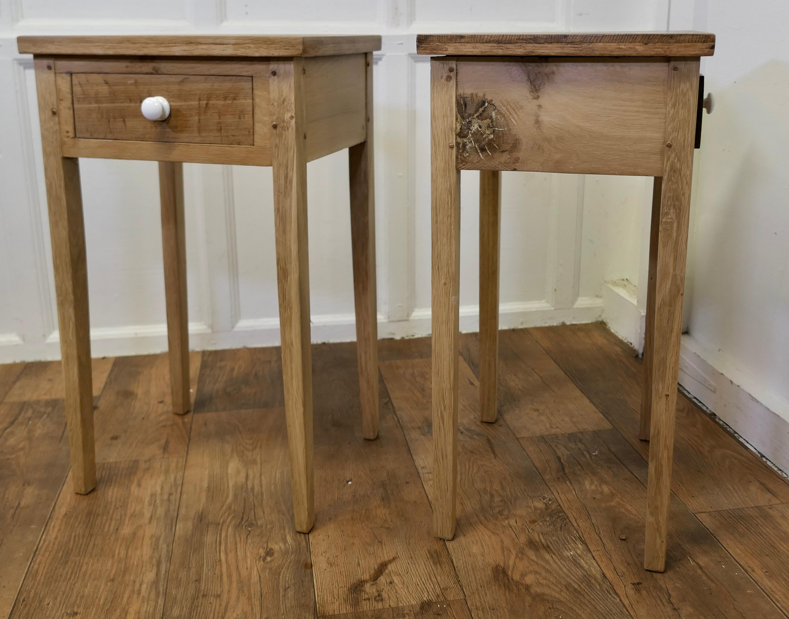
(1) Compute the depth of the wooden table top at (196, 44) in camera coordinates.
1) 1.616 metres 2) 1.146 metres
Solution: 1
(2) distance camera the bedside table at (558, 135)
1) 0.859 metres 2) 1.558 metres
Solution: 2
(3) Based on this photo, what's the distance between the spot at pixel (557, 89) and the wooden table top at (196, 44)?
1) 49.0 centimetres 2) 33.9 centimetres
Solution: 1
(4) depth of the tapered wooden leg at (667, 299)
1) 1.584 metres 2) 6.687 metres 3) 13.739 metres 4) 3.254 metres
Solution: 1
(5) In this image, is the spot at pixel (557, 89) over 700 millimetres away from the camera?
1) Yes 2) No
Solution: 1
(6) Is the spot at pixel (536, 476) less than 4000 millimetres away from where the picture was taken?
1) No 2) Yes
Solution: 2
